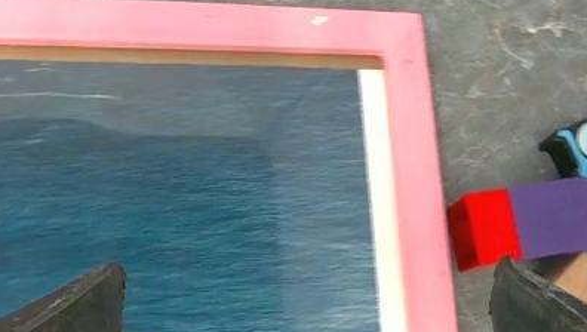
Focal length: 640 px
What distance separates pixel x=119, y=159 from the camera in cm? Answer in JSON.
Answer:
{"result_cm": 30.8}
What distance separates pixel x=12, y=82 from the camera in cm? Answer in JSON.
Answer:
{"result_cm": 31.8}
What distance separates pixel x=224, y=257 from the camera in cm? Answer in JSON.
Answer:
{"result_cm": 29.7}
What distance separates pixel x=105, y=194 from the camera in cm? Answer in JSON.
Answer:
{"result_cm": 30.3}
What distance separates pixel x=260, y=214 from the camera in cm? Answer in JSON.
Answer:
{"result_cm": 30.3}
